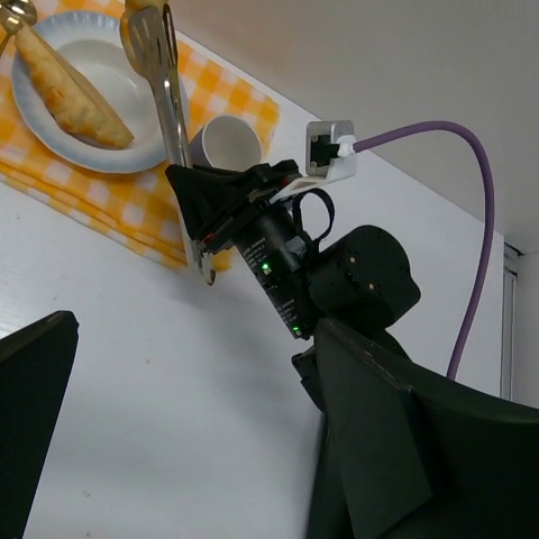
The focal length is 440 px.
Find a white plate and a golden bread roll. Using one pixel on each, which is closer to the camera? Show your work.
White plate: pixel (84, 36), depth ≈ 52.7 cm
Golden bread roll: pixel (80, 109), depth ≈ 46.3 cm
Compare the depths: 46.3 < 52.7
Closer: golden bread roll
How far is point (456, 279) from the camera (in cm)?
82.4
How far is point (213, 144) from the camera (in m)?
0.55
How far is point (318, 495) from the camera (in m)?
0.58
